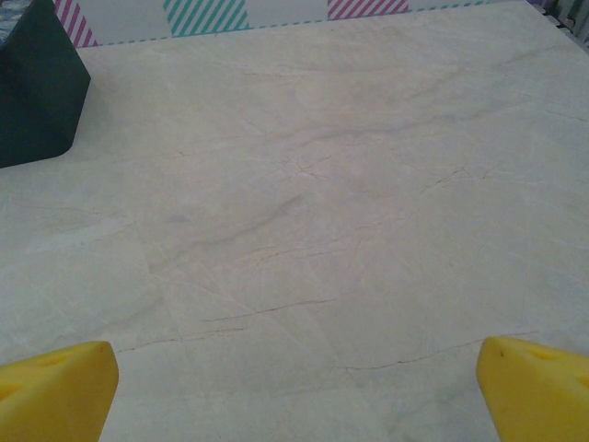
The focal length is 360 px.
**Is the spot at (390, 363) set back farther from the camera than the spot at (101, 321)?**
no

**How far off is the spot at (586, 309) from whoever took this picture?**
159 mm

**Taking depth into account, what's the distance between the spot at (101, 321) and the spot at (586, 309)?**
225 mm

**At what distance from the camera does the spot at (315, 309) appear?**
171 mm

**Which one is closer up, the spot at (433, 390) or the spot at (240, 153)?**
the spot at (433, 390)

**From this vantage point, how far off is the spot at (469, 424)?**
135 mm

